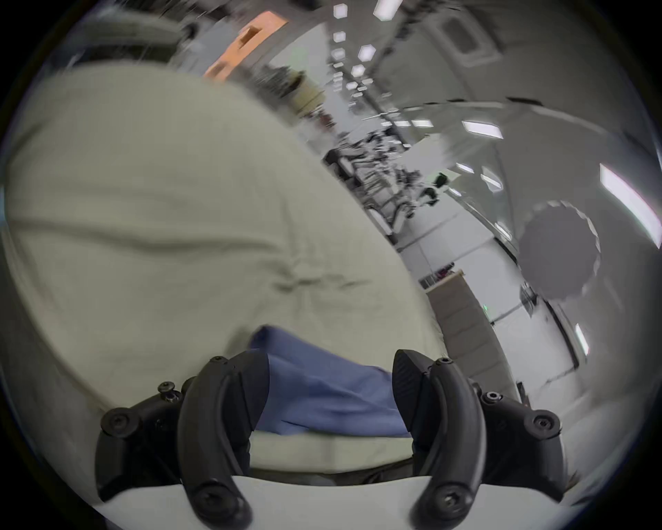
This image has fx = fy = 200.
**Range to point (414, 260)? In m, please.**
3.381m.

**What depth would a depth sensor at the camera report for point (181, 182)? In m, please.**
0.164m.

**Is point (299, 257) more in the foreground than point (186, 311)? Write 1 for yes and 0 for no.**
0

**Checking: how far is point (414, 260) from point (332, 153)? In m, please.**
2.576m.

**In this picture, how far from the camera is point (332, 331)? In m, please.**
0.261m.

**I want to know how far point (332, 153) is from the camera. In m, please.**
3.440m.

